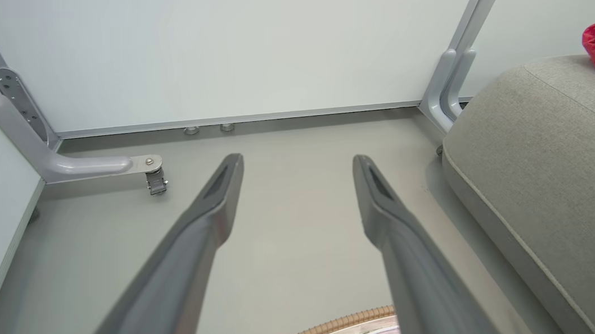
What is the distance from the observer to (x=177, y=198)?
0.64 metres

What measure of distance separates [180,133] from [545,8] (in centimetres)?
108.4

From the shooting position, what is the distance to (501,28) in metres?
0.74

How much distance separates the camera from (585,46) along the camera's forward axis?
442 mm

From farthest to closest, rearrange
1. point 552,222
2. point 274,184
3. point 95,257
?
point 274,184
point 95,257
point 552,222

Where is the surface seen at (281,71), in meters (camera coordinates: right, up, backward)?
(-0.039, 0.235, -0.670)

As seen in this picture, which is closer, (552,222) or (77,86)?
(552,222)

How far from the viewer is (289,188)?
68.4 cm

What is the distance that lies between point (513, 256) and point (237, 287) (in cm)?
52.0

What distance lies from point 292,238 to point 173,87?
442 mm

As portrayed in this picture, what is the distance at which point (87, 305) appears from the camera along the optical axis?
1.502 ft

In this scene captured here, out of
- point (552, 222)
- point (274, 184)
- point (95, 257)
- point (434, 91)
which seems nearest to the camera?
point (552, 222)

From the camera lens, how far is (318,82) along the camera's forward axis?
723 mm

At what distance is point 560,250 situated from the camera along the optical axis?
413mm

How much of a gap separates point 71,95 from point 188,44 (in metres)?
0.29

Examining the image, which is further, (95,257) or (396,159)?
(396,159)

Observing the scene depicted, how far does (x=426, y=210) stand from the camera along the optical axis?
66.5 cm

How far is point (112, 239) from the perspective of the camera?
0.55 meters

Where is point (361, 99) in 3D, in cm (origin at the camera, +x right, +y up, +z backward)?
(18.6, 19.7, -80.0)

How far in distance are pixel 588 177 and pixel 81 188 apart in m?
0.97

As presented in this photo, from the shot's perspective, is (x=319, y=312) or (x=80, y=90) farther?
(x=80, y=90)

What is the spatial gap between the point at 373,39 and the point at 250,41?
0.30 m

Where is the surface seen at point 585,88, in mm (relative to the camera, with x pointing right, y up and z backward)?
(442, 121, -407)
